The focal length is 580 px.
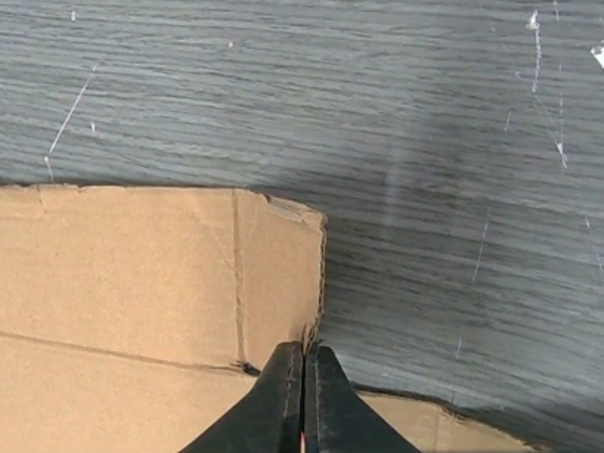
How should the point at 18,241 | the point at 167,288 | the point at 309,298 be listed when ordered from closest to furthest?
the point at 309,298, the point at 167,288, the point at 18,241

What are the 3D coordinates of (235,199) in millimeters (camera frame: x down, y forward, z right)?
(-8, 178, -20)

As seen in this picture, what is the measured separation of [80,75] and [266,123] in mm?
68

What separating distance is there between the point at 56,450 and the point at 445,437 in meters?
0.15

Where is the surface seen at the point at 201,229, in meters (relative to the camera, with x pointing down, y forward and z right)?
(0.001, 0.185, -0.032)

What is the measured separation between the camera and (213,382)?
7.57 inches

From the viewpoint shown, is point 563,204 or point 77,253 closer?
point 563,204

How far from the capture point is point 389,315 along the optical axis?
166 mm

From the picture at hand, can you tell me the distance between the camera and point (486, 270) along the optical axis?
0.505ft

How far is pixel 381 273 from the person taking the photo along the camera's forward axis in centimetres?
16.5

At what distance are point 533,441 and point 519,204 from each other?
6.6 cm

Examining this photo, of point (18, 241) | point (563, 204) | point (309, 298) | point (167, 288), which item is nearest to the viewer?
point (563, 204)

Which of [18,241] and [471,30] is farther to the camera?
[18,241]

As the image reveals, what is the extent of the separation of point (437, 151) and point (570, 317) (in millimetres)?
55

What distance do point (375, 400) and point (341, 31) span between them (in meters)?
0.10

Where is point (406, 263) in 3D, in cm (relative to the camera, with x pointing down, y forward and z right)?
(1.0, 16.1, 2.9)

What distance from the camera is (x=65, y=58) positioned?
0.20 m

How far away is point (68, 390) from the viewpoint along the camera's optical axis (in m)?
0.22

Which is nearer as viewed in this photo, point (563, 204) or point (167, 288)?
point (563, 204)

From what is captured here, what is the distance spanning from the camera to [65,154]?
0.20m

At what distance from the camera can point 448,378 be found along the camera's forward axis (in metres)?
0.16

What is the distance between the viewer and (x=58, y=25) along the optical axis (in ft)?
0.64

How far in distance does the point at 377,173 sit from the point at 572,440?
0.296 feet
